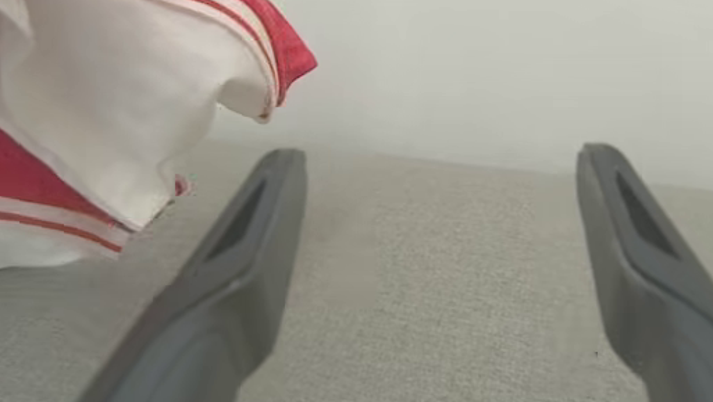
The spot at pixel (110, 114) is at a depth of 28cm.
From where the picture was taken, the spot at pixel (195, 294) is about 9cm away.
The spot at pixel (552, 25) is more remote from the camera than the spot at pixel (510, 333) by 26cm.
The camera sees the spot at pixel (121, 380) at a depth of 7cm.
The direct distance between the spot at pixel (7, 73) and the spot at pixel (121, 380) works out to 22cm.
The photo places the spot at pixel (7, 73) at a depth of 26cm.
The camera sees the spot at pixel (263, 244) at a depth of 9cm.
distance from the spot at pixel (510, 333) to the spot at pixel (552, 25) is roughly 36cm
